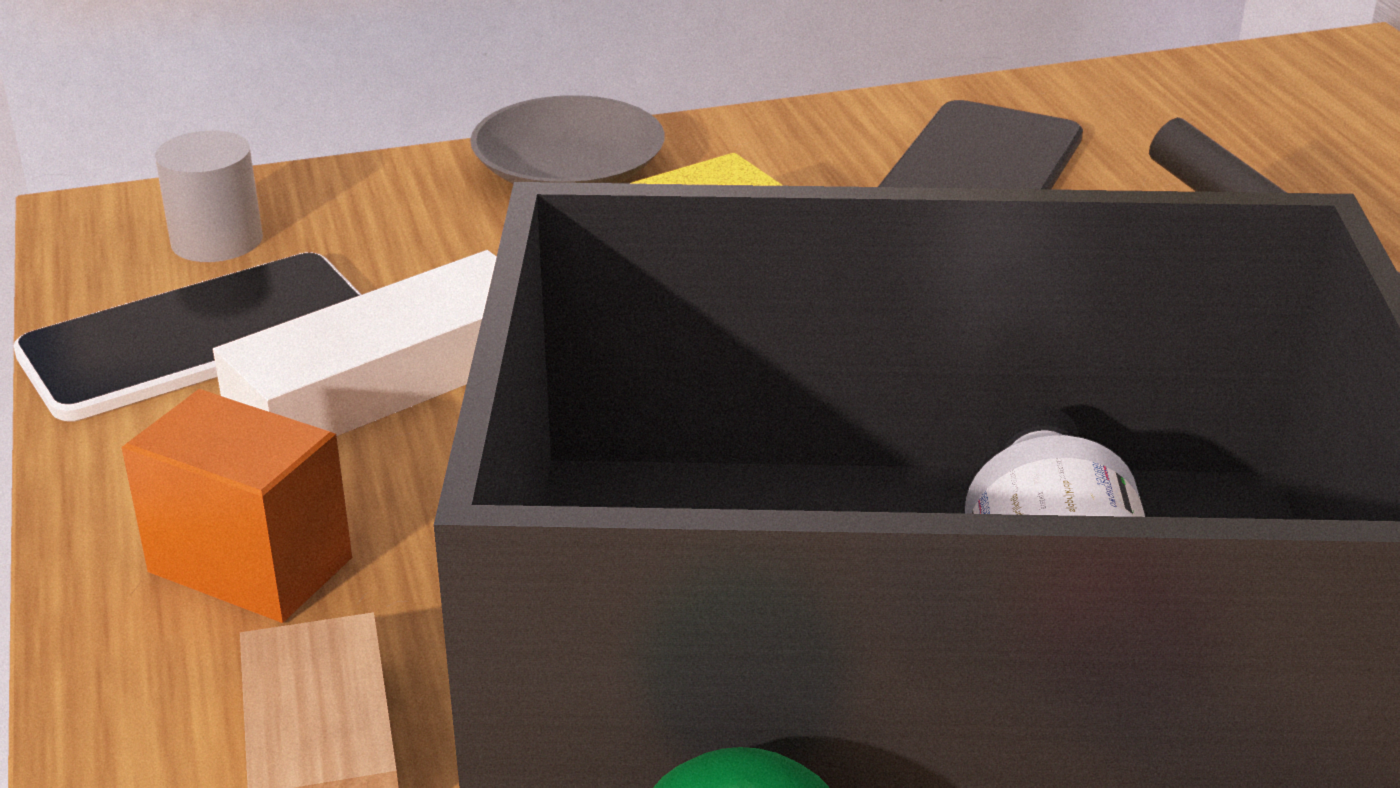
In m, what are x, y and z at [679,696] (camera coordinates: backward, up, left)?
(-0.539, -0.087, 0.006)

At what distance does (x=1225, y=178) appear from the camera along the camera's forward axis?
0.795 meters

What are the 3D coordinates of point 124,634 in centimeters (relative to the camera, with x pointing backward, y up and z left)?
(-64.9, -8.4, 20.0)

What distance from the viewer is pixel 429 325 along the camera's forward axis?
2.501 ft

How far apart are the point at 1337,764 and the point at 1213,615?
72 millimetres

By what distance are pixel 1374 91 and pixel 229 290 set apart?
0.620 m

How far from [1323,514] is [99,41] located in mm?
733

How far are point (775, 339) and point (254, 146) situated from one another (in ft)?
1.767

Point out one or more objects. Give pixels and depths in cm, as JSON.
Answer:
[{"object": "phone", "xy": [169, 335], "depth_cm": 79.5}]

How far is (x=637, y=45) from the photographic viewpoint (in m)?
1.163

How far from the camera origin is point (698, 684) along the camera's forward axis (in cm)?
53.6

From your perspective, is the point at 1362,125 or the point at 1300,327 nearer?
the point at 1300,327

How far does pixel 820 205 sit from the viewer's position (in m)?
0.663

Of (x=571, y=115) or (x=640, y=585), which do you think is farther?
(x=571, y=115)

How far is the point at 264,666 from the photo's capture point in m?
0.601

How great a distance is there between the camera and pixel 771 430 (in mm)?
719

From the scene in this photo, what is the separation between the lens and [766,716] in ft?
1.779

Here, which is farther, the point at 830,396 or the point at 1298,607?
the point at 830,396
